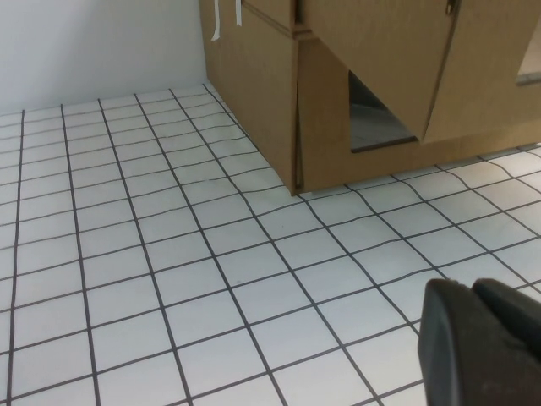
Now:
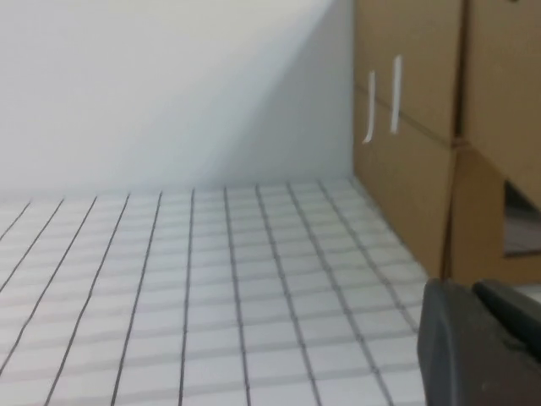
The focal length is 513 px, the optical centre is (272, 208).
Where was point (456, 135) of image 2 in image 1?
[297, 22]
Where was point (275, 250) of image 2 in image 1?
[122, 170]
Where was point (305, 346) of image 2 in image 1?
[153, 271]
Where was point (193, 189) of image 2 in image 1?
[23, 109]
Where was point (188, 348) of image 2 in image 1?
[19, 293]
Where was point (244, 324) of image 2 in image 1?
[84, 257]
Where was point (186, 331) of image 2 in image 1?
[15, 274]
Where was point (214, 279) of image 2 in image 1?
[49, 211]
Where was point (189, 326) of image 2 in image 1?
[20, 267]
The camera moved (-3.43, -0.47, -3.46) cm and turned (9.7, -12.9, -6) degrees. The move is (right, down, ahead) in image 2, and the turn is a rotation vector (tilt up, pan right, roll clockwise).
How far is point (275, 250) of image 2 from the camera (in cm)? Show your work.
Same point in image 1: (122, 170)
Lens distortion: small
With the camera's turn undone = (122, 170) rotated by (-9.7, 12.9, 6) degrees = (242, 248)
Shift in x = 242 - 275 = -33 px
Pixels from centre = 242 - 272 = -30 px
Depth = (focal length × move right - pixels from centre × move ahead) / shift = (513 × (-3.43) - (-30) × (-3.46)) / (-33) = (-1759.59 - 103.8) / (-33) = -1863.39 / (-33) = 56.5 cm
